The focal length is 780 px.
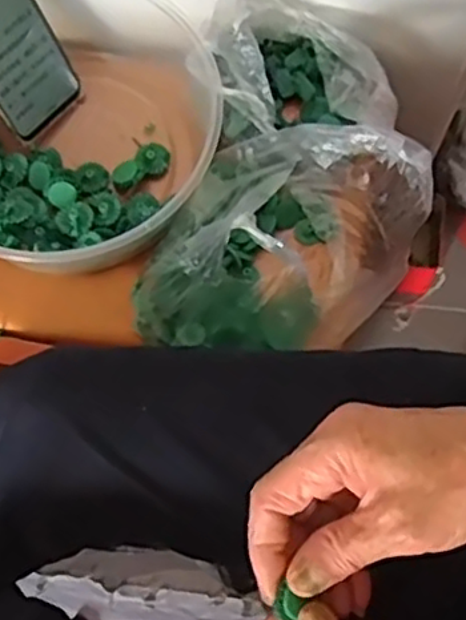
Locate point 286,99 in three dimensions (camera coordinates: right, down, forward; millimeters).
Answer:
(44, -174, 665)

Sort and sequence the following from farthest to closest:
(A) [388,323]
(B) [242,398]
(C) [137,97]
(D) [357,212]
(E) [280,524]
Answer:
(A) [388,323] > (C) [137,97] > (D) [357,212] > (B) [242,398] > (E) [280,524]

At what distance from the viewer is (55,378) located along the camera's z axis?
1.550 feet

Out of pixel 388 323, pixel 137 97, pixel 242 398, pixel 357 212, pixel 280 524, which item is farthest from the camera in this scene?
pixel 388 323

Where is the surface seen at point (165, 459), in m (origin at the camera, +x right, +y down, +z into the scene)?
(-0.039, 0.087, 0.451)

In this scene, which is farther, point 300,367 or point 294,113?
point 294,113

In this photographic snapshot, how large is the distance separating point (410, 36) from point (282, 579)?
48.2cm

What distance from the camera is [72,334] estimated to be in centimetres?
61.7

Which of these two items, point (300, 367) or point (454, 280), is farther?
point (454, 280)

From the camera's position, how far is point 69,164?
646 mm

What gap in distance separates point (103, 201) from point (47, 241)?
2.09 inches

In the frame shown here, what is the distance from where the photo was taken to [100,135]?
2.147ft

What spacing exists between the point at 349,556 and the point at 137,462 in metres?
0.15

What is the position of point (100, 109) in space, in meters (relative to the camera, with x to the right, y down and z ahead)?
(-0.110, -0.165, 0.661)

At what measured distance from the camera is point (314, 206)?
610 millimetres

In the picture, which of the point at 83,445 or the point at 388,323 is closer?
the point at 83,445

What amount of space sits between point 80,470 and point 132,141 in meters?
0.30

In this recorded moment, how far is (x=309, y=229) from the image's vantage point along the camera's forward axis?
0.62 meters

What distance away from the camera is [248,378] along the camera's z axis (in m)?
0.46

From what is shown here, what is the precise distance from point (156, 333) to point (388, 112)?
0.832 feet

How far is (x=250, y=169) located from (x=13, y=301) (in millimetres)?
212

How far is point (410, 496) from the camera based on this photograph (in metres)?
0.33

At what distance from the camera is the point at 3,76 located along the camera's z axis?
0.61m
